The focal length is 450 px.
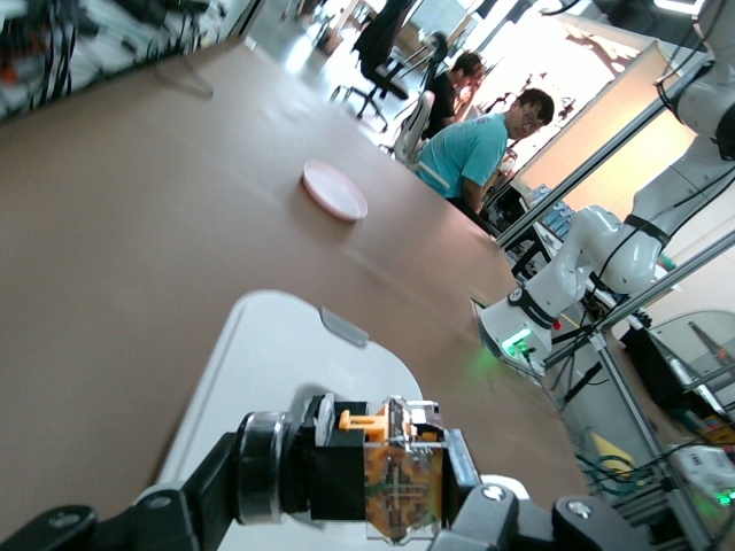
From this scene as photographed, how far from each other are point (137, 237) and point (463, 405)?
626 millimetres

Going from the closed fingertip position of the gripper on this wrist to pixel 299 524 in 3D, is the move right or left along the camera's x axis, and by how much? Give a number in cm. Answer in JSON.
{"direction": "left", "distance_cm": 4.1}

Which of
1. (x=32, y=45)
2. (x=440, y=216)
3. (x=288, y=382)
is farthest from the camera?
(x=440, y=216)

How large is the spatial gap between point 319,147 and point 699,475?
1.548 m

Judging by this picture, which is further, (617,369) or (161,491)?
(617,369)

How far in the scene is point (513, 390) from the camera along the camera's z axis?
40.48 inches

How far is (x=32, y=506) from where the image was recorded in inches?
13.84

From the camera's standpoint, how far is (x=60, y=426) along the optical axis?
1.297ft

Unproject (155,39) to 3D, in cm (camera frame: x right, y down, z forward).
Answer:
(-49.1, -54.9, 100.4)

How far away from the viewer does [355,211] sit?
107.1 centimetres

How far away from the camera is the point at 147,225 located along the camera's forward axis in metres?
0.625

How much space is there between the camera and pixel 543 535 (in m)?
0.102

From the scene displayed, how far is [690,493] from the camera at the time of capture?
137.5cm

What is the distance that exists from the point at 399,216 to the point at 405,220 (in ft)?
0.081

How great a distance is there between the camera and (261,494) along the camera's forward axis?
0.132 metres

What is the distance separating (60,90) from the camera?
2.261ft

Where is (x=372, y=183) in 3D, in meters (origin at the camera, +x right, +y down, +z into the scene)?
(0.004, -0.290, 1.326)

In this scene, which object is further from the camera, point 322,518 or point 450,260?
point 450,260

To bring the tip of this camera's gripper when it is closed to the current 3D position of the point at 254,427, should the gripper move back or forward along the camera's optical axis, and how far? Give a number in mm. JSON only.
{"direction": "back", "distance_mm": 21}

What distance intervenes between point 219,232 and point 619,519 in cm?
70.2

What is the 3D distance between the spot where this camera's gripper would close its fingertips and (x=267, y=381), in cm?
24.0

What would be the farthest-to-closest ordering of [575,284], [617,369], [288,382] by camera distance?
[617,369] > [575,284] > [288,382]

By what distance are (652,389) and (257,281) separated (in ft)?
5.707

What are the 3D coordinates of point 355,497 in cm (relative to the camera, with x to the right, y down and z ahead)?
(-0.5, 6.6, 13.4)

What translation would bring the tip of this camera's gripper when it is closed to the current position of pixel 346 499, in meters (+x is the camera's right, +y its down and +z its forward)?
(0.003, 0.004, -0.030)

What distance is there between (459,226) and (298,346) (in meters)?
1.266

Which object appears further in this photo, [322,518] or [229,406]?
[229,406]
